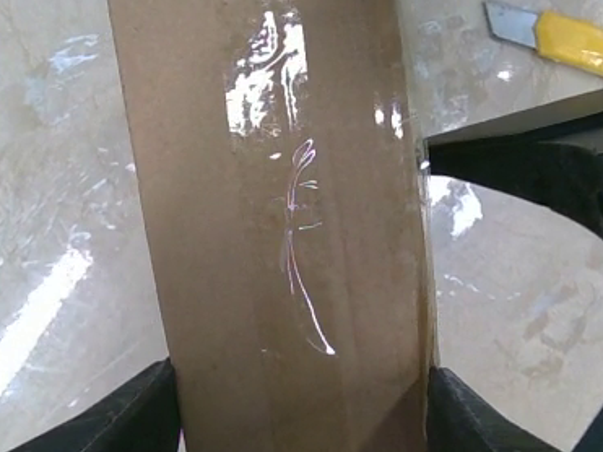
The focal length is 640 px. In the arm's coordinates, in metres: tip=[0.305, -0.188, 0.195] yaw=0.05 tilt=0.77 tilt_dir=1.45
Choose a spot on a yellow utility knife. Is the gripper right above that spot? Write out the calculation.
Yellow utility knife: at (566, 39)
Spot straight below the gripper: (302, 376)
Offset right in the image ~ 0.164 m
Offset up in the image ~ 0.133 m
Image right, in the arm's axes = (cos(yaw), sin(yaw)) = (cos(0.05), sin(0.05)) = (0.999, 0.050)
Image up, in the arm's axes = (-sin(yaw), cos(yaw)) = (-0.050, 0.999)
Move = offset right * image right + offset up * image up = 0.164 * (0.999, 0.050) + 0.133 * (-0.050, 0.999) = (0.157, 0.141) m
New position = tip + move = (0.305, -0.188) + (0.157, 0.141) = (0.462, -0.047) m
Length of the move = sqrt(0.157**2 + 0.141**2) = 0.211 m
Lined up (within 0.02 m)? 0.211 >= 0.02, so no
